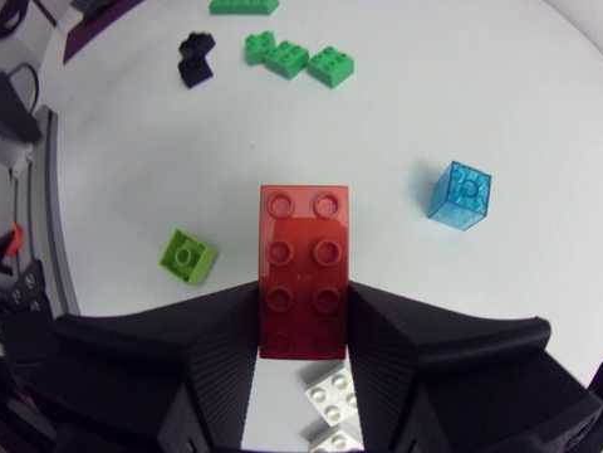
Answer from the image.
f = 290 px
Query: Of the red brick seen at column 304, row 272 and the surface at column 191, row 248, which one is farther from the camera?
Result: the surface at column 191, row 248
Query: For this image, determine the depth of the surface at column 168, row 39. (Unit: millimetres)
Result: approximately 308 millimetres
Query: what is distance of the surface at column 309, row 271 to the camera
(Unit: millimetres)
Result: approximately 97 millimetres
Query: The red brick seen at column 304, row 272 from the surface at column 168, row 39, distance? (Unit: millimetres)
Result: approximately 394 millimetres
